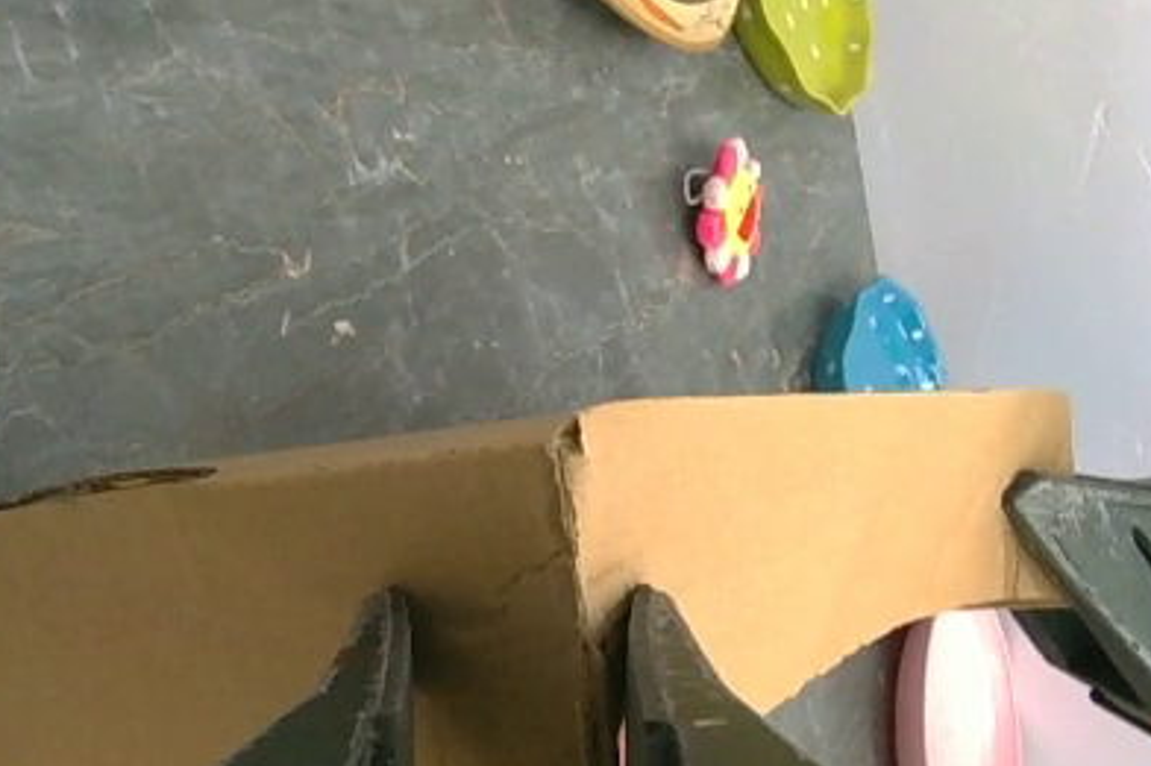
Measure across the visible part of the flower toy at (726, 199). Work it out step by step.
Real size ~ 6.1 cm
Edge pixels: (716, 158), (747, 275)
Apparent size = sqrt((747 - 716)**2 + (275 - 158)**2) = 121 px
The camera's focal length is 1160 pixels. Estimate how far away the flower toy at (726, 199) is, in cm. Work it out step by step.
Distance from the camera = focal length * real size / apparent size = 1160 * 6.1 / 121 = 58.5 cm
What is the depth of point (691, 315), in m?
0.536
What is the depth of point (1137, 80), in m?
0.685
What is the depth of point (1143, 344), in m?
0.706
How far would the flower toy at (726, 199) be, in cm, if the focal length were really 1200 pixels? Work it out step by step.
Distance from the camera = focal length * real size / apparent size = 1200 * 6.1 / 121 = 60.5 cm
